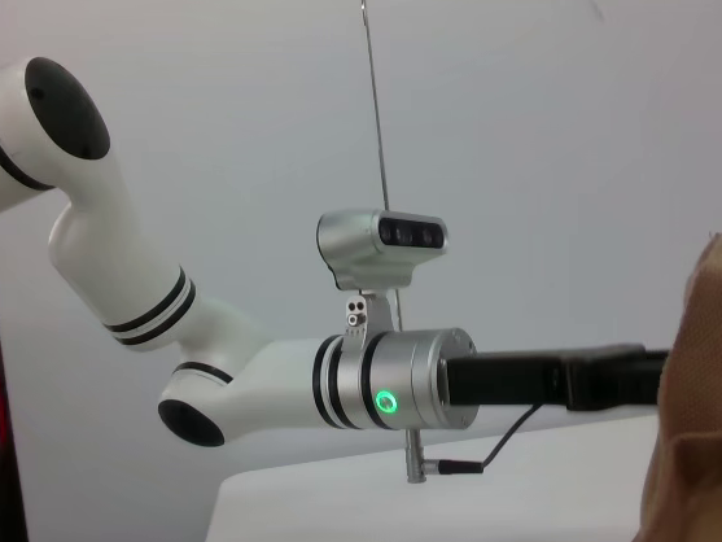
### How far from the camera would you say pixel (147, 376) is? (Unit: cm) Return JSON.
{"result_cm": 88.1}

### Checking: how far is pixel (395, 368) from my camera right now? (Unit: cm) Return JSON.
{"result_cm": 53.2}

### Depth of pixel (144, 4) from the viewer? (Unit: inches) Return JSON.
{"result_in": 33.4}

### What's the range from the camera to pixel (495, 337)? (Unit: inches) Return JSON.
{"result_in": 35.3}

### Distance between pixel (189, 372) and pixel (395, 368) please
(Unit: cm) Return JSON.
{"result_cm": 17.8}

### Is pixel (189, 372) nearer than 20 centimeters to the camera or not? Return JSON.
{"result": false}

